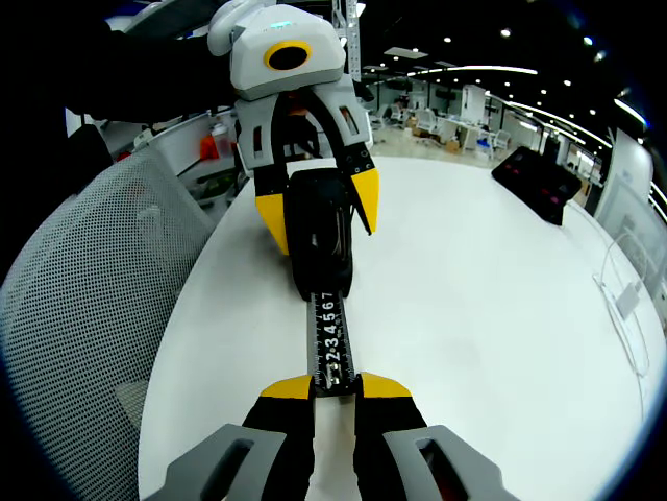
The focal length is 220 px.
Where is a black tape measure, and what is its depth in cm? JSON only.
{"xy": [335, 376], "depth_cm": 11.6}
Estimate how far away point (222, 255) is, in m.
0.22
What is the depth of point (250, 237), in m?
0.24
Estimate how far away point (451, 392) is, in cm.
11.2
